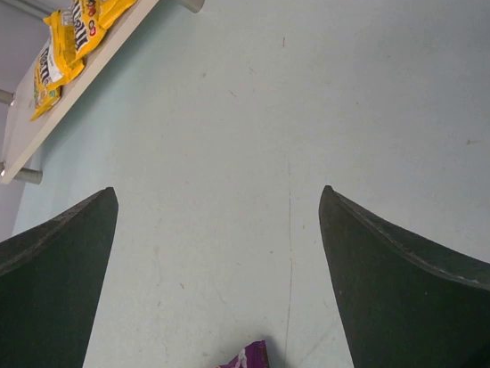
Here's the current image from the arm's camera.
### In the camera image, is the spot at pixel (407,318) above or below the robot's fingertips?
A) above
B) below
B

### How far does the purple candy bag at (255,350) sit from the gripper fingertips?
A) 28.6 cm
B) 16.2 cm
B

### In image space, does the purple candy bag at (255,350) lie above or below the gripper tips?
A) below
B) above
A

